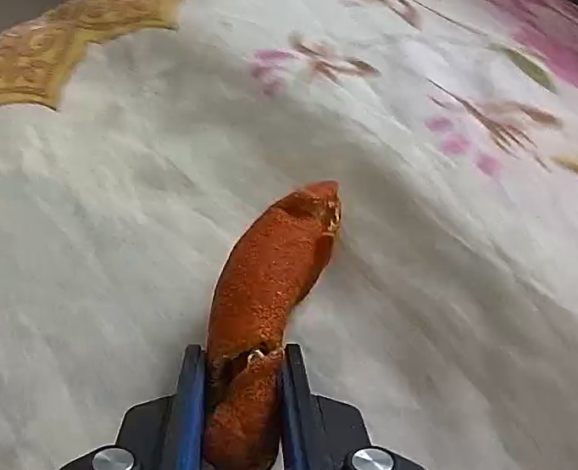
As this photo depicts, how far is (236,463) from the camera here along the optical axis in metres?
0.101

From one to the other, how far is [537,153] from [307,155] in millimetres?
79

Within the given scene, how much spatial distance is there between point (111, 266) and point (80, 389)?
0.039 meters

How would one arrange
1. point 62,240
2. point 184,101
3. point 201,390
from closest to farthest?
point 201,390 < point 62,240 < point 184,101

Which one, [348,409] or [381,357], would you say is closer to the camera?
[348,409]

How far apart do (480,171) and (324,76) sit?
67mm

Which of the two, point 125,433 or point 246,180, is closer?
point 125,433

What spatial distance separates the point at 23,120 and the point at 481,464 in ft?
0.666

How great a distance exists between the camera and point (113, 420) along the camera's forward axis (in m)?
0.123

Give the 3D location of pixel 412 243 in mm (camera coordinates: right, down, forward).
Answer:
(35, 2, 146)

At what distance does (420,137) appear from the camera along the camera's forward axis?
16.5 centimetres

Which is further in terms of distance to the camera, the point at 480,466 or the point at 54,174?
the point at 54,174

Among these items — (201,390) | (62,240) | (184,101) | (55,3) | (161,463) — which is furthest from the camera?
(55,3)

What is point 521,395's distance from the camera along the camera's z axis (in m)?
0.122

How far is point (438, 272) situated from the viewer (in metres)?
0.141

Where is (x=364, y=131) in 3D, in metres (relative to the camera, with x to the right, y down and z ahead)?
(0.025, -0.033, 0.167)

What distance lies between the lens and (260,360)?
11.1 centimetres

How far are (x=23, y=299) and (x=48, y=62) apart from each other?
5.02 inches

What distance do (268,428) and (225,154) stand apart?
9.7 cm

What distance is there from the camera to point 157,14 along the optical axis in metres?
0.226

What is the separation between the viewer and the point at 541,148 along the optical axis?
0.165 metres

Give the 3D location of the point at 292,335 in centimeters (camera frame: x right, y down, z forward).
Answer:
(0.1, 2.6, 13.6)

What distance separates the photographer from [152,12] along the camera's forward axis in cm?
22.9
